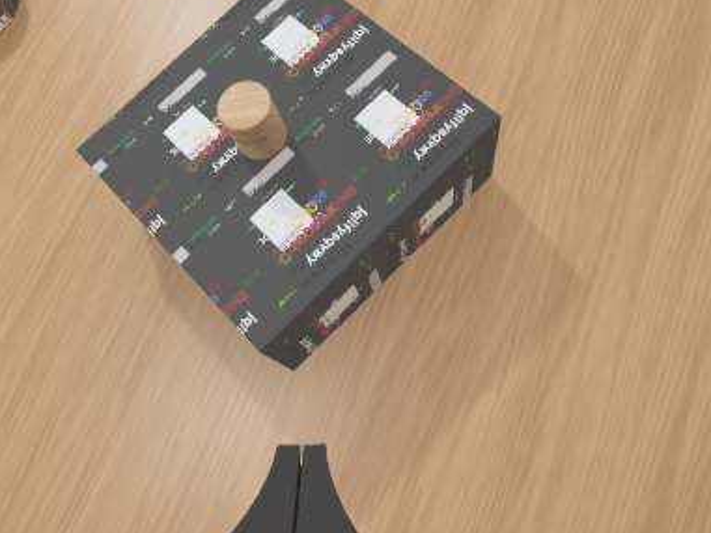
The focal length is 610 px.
### Depth estimate for the cylinder at (252,120), please.
Approx. 31.8 centimetres

### Tell me the distance from the viewpoint to the box at (329,176).
Approx. 34.1 centimetres

### If I'm looking through this camera, how far away is the spot at pixel (448,448)?
Approx. 36.4 centimetres

### For this image, is the camera closer to the spot at pixel (532,170) or not, when compared with the spot at pixel (433,120)? (yes/no)
No

### Tell me how far into the scene the spot at pixel (321,191) sits, measured from the camera.
Approx. 33.9 centimetres

### Compute the depth of the spot at pixel (34,135) in camera coordinates.
Approx. 47.3 centimetres

### What's the length of the vector from the spot at pixel (532,170) to the cylinder at (252,120)?
Approx. 19.2 centimetres

